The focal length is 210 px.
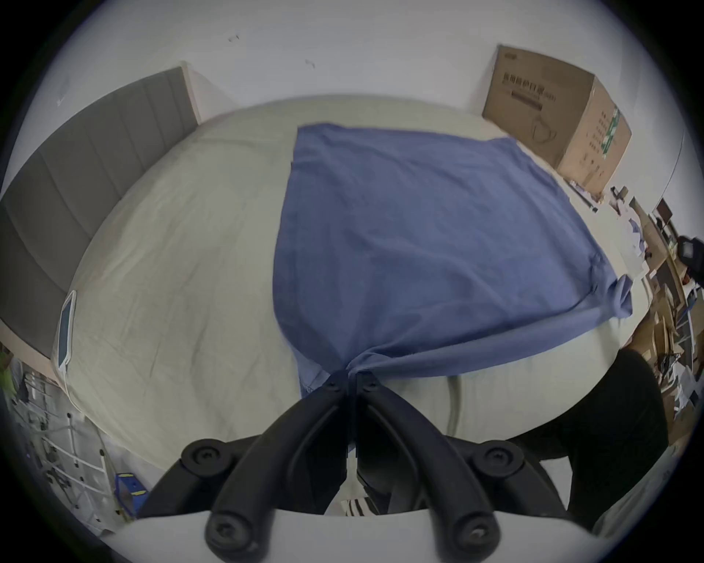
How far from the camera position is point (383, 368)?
0.126m

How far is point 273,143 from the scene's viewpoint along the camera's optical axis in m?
0.331

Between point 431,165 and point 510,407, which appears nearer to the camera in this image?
point 510,407

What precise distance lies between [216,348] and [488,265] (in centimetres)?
26.3

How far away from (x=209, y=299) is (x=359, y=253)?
0.475ft

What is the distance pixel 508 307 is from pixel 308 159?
0.329m

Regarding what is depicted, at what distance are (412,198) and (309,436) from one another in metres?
0.252

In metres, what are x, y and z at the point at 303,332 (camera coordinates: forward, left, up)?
(0.148, 0.036, -0.037)

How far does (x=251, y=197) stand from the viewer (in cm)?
23.6

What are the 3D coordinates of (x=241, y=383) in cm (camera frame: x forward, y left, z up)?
(12.7, 8.1, -7.4)

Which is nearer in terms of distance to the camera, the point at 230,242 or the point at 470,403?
the point at 470,403

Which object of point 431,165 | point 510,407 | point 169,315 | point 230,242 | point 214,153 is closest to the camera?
point 510,407

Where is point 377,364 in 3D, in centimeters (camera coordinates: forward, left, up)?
(12.6, -1.6, -5.2)

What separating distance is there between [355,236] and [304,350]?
0.372 ft

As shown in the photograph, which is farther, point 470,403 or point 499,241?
point 499,241

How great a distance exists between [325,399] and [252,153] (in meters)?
0.410

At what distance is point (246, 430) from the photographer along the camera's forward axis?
10.9cm

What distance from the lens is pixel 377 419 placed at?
2.68 inches

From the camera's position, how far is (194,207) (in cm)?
23.3

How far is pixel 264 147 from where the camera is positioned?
1.068ft

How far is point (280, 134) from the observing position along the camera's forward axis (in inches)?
14.25

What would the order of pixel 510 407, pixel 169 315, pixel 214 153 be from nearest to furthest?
pixel 510 407
pixel 169 315
pixel 214 153

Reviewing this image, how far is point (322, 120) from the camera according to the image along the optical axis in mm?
412
